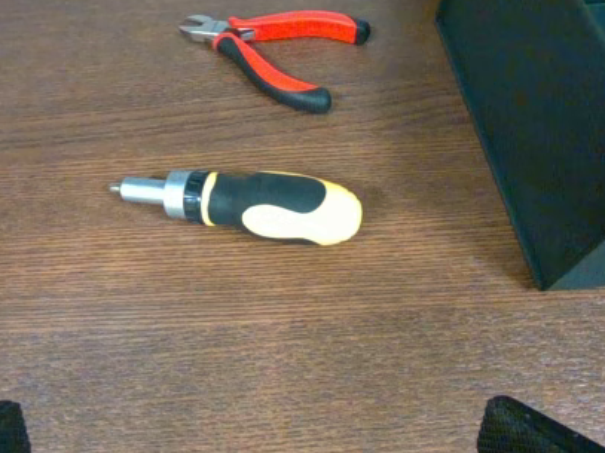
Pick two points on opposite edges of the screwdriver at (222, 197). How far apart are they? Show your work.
Actual size: about 11.3 cm
Edges: (118, 182), (360, 217)
Size in the image = sqrt((360 - 118)^2 + (217 - 182)^2) = 245 px
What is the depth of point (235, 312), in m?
0.208
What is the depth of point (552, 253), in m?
0.194
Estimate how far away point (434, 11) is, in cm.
29.3
